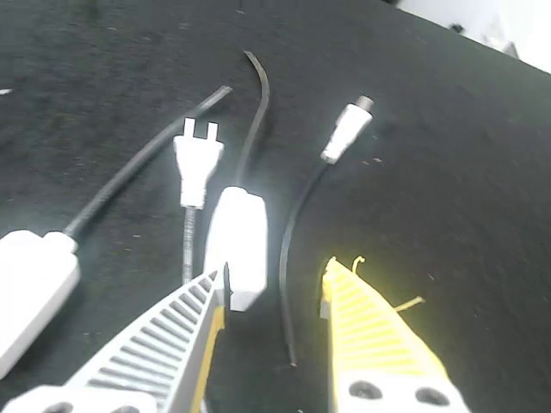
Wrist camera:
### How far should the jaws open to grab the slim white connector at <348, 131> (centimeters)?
1.7 cm

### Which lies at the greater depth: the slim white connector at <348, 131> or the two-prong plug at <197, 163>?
the slim white connector

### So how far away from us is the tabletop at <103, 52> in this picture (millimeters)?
238 mm

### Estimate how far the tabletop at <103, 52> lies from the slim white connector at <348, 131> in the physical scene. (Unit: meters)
0.160 m

